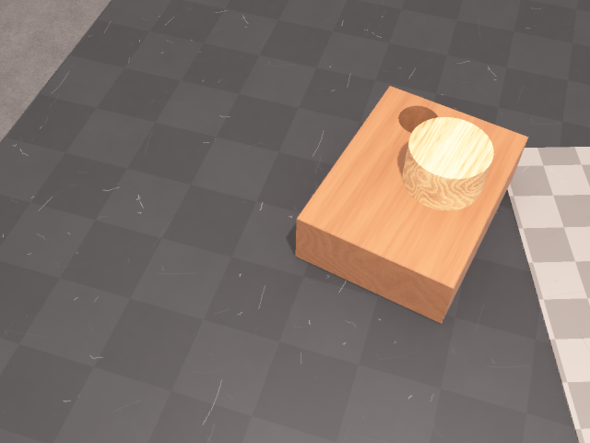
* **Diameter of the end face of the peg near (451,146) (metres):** 0.044
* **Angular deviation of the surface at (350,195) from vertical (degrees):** 90
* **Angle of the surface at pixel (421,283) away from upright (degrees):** 0
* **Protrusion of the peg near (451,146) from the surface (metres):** 0.026
